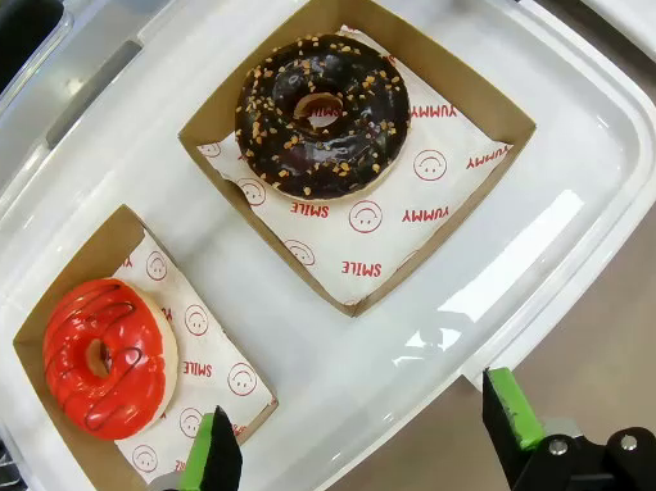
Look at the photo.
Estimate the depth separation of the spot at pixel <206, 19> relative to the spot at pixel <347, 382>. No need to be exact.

Around 5 centimeters

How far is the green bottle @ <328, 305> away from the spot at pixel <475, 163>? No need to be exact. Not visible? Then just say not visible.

not visible

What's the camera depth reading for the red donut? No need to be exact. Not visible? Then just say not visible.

Around 25 centimeters

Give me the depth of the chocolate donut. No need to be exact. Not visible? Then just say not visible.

Around 24 centimeters

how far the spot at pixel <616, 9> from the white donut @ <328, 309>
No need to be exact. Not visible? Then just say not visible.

not visible

